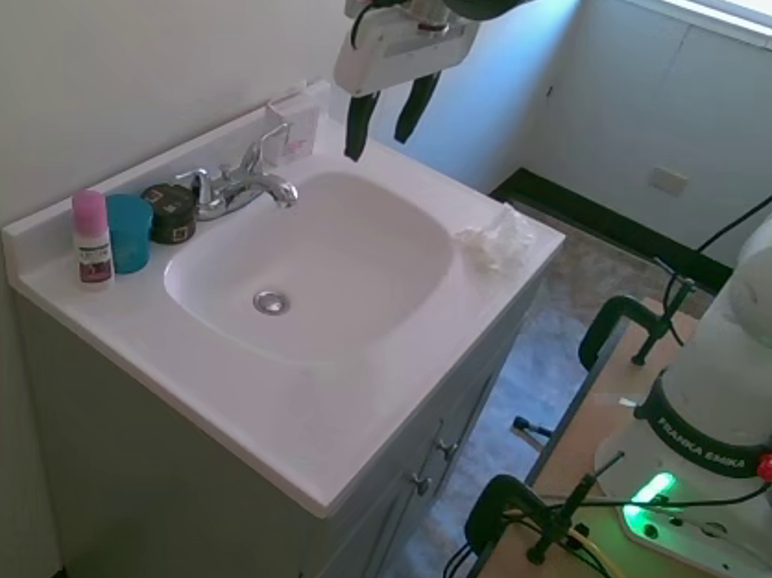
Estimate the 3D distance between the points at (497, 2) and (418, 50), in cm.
18.6
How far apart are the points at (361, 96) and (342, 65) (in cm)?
5.5
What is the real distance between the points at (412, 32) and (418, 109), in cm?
13.2
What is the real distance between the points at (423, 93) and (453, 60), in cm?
4.8
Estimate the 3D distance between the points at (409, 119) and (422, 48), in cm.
11.4
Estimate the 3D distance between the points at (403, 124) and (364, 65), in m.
0.176
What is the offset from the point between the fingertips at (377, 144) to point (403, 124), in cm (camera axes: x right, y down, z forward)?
3.3, -2.7, 1.2
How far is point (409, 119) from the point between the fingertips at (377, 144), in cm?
4.9
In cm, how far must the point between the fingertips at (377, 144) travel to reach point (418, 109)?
6.2
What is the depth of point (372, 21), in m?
0.701
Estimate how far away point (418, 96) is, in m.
0.847
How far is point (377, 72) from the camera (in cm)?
73.7
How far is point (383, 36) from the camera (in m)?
0.704
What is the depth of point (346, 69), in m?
0.726
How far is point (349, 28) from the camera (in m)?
0.712
